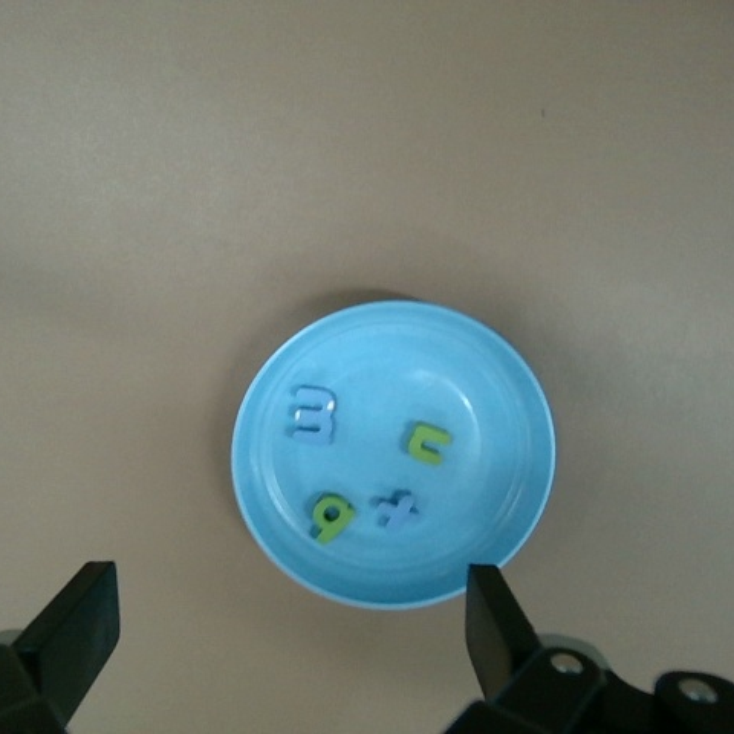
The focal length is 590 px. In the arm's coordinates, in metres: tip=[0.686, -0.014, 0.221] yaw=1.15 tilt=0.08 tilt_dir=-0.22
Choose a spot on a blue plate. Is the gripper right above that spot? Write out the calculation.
Blue plate: at (493, 398)
Where the gripper would land: (307, 414)
Gap right in the picture ≈ 0.118 m
Gap up in the picture ≈ 0.009 m
Picture right, in the arm's axes = (cos(yaw), sin(yaw)) = (cos(1.15), sin(1.15)) = (0.408, 0.913)
Picture up, in the arm's axes = (-sin(yaw), cos(yaw)) = (-0.913, 0.408)
Move = gap right × picture right + gap up × picture up = 0.118 × (0.408, 0.913) + 0.009 × (-0.913, 0.408) = (0.040, 0.111) m
Goal = tip + move = (0.686, -0.014) + (0.040, 0.111) = (0.726, 0.097) m
Length of the move = √(0.040² + 0.111²) = 0.118 m
Lined up (within 0.02 m)? 0.118 ≥ 0.02, so no
